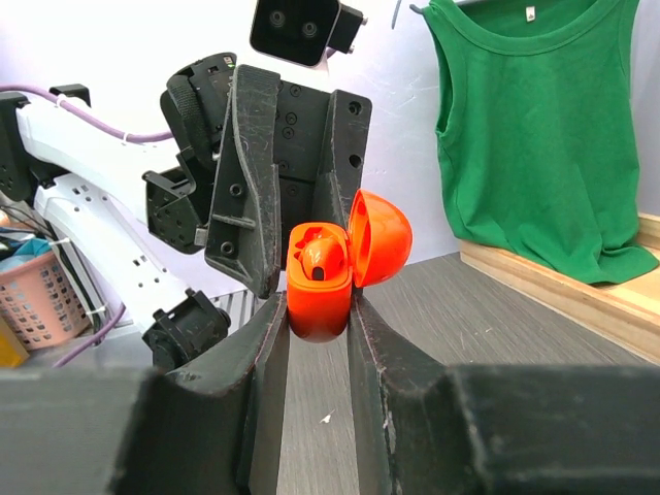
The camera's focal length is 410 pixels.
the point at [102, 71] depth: 64.1 centimeters.
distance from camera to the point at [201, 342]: 45.5 centimeters.
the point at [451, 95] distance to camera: 58.9 centimeters.
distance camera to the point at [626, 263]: 58.0 centimeters.
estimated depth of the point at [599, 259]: 59.9 centimeters.
